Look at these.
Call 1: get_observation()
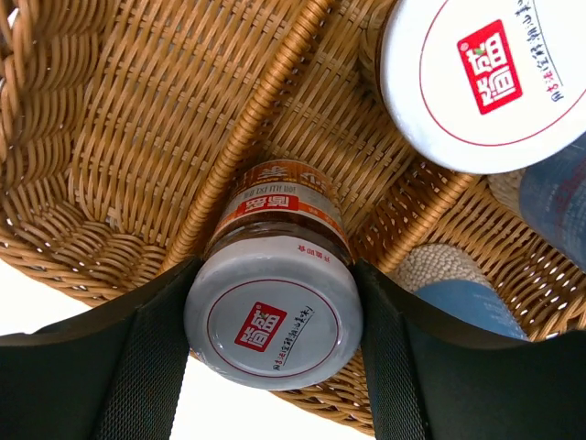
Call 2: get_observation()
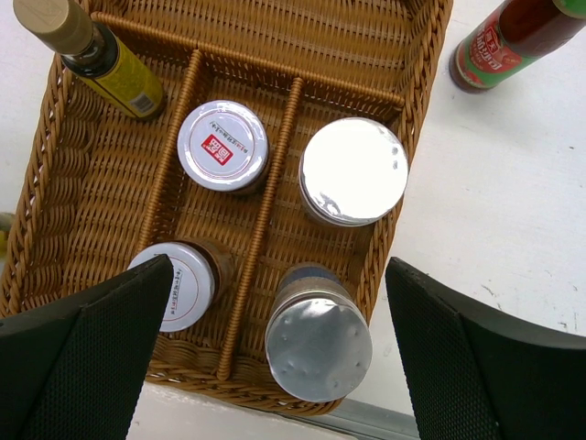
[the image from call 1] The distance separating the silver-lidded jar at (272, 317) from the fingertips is 4 cm.
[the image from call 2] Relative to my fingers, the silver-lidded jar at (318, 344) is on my right.
